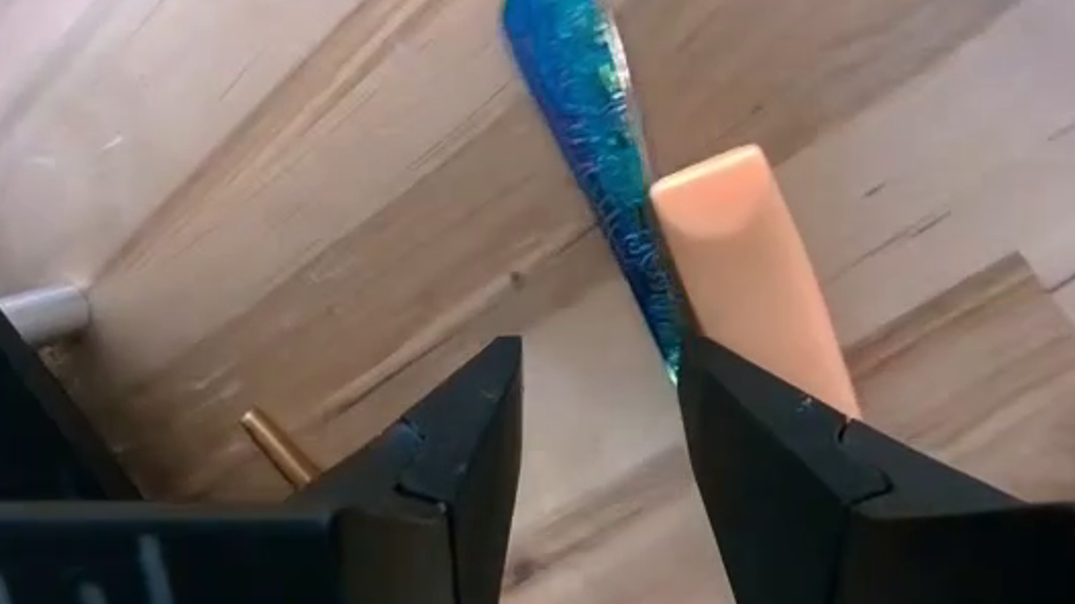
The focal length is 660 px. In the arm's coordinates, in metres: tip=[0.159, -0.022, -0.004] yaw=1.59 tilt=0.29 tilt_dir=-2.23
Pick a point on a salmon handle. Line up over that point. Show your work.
Salmon handle: at (749, 268)
Spot straight below the gripper: (622, 338)
Gap right in the picture ≈ 0.021 m
Gap up in the picture ≈ 0.017 m
Picture right, in the arm's axes = (cos(yaw), sin(yaw)) = (cos(1.59), sin(1.59)) = (-0.019, 1.000)
Picture up, in the arm's axes = (-sin(yaw), cos(yaw)) = (-1.000, -0.019)
Move = gap right * picture right + gap up * picture up = 0.021 * (-0.019, 1.000) + 0.017 * (-1.000, -0.019) = (-0.017, 0.021) m
New position = tip + move = (0.159, -0.022) + (-0.017, 0.021) = (0.142, -0.001) m
Distance to move = sqrt((-0.017)^2 + 0.021^2) = 0.027 m
Lined up to begin with (within 0.02 m)? 0.027 >= 0.02, so no
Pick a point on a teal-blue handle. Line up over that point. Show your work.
Teal-blue handle: at (586, 105)
Spot straight below the gripper: (622, 338)
Gap right in the picture ≈ -0.006 m
Gap up in the picture ≈ 0.043 m
Picture right, in the arm's axes = (cos(yaw), sin(yaw)) = (cos(1.59), sin(1.59)) = (-0.019, 1.000)
Picture up, in the arm's axes = (-sin(yaw), cos(yaw)) = (-1.000, -0.019)
Move = gap right * picture right + gap up * picture up = -0.006 * (-0.019, 1.000) + 0.043 * (-1.000, -0.019) = (-0.043, -0.007) m
New position = tip + move = (0.159, -0.022) + (-0.043, -0.007) = (0.116, -0.029) m
Distance to move = sqrt((-0.043)^2 + (-0.007)^2) = 0.044 m
Lined up to begin with (within 0.02 m)? 0.044 >= 0.02, so no
